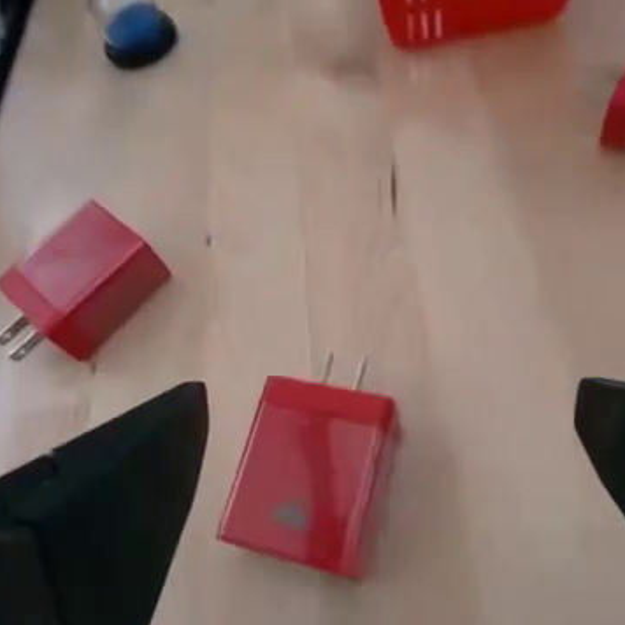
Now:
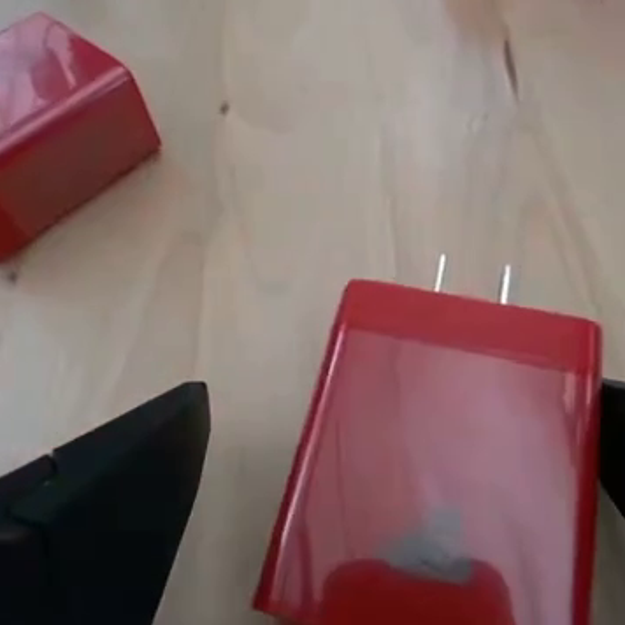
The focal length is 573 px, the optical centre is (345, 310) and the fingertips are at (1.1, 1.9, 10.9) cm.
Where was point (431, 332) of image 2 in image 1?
[309, 407]
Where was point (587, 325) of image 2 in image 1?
[384, 400]
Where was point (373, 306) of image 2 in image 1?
[280, 392]
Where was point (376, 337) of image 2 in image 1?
[280, 410]
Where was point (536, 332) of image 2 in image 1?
[362, 406]
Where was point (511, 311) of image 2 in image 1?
[352, 394]
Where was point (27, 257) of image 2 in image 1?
[99, 352]
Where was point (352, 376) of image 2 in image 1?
[265, 431]
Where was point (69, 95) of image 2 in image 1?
[112, 264]
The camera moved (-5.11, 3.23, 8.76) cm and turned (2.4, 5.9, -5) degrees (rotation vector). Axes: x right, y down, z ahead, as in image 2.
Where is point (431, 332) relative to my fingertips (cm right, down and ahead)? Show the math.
Same point in image 1: (309, 407)
Lens distortion: small
With the camera's turn undone = (309, 407) rotated by (-2.4, -5.9, 5) degrees = (239, 427)
Parallax in x = 239 - 431 = -192 px
Pixels from centre = 239 - 345 = -106 px
Depth = (focal length * move right - pixels from centre * move ahead) / parallax = (573 * (-5.11) - (-106) * 8.76) / (-192) = (-2928.03 - (-928.56)) / (-192) = -1999.47 / (-192) = 10.4 cm
Right of the camera = (x - centre x) * depth / focal length = (431 - 345) * 10.4 / 573 = 1.6 cm
Down from the camera = (y - centre y) * depth / focal length = (332 - 310) * 10.4 / 573 = 0.4 cm
Offset = (right, down, depth) - fingertips = (1.6, 0.4, 10.4) - (1.1, 1.9, 10.9) = (0.5, -1.5, -0.5) cm
Would the fingertips close on that exact spot? maybe
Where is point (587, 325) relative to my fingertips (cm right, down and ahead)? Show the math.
Same point in image 1: (384, 400)
Lens distortion: small
With the camera's turn undone = (384, 400) rotated by (-2.4, -5.9, 5) degrees = (316, 425)
Parallax in x = 316 - 587 = -271 px
Pixels from centre = 316 - 345 = -29 px
Depth = (focal length * move right - pixels from centre * move ahead) / parallax = (573 * (-5.11) - (-29) * 8.76) / (-271) = (-2928.03 - (-254.04)) / (-271) = -2673.99 / (-271) = 9.9 cm
Right of the camera = (x - centre x) * depth / focal length = (587 - 345) * 9.9 / 573 = 4.2 cm
Down from the camera = (y - centre y) * depth / focal length = (325 - 310) * 9.9 / 573 = 0.3 cm
Offset = (right, down, depth) - fingertips = (4.2, 0.3, 9.9) - (1.1, 1.9, 10.9) = (3.1, -1.6, -1.0) cm
Would the fingertips close on that exact spot? no
